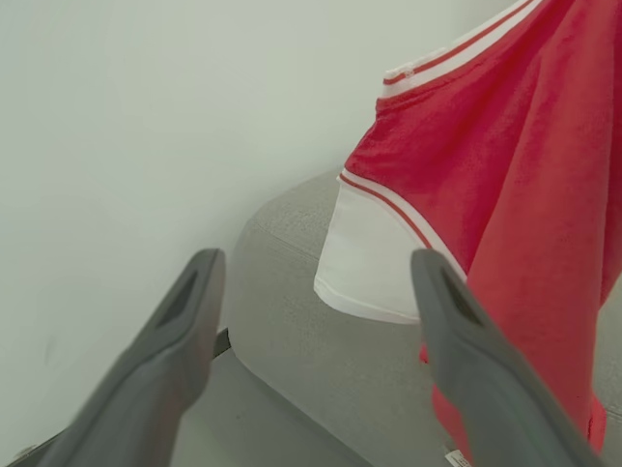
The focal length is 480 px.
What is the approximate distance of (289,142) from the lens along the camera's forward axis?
75.2 centimetres

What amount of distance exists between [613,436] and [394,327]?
0.197 meters

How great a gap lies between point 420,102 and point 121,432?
0.242 m

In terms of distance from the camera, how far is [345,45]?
0.754m

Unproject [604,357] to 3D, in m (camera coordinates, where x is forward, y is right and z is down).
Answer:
(0.393, 0.246, 0.105)

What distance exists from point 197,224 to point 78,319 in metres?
0.192

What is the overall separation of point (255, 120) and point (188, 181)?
132 millimetres

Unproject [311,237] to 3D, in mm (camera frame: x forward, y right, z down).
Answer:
(554, 1, 5)

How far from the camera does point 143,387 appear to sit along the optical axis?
72mm

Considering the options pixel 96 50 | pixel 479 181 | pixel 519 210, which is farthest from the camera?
pixel 96 50

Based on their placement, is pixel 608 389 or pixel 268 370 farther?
pixel 268 370

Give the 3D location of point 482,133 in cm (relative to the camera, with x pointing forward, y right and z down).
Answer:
(26.8, 9.9, -5.7)

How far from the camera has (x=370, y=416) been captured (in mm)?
510

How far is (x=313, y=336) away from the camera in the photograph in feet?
1.770

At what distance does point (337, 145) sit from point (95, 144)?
0.437 meters

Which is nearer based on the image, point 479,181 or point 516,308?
point 516,308

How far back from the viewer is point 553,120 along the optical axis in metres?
0.220

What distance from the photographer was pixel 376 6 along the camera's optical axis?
0.771 m

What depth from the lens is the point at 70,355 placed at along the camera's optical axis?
61.6 cm

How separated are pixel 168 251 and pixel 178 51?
0.269 m

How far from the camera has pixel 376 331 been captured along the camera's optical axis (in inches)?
18.97

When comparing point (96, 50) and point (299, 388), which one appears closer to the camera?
point (96, 50)

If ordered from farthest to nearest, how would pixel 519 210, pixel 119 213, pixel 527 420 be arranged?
pixel 119 213 > pixel 519 210 > pixel 527 420
